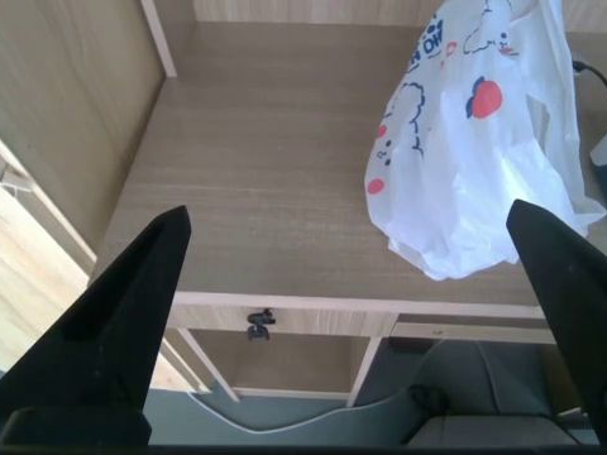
The depth of the bag at [479, 139] is 30 centimeters.
Comparing pixel [407, 240] and pixel [467, 378], the smaller distance from the camera belongs to pixel [407, 240].
The picture puts pixel [412, 226] at a depth of 34 centimeters.
Along the camera's viewing axis, pixel [328, 77] is 60 centimeters out.
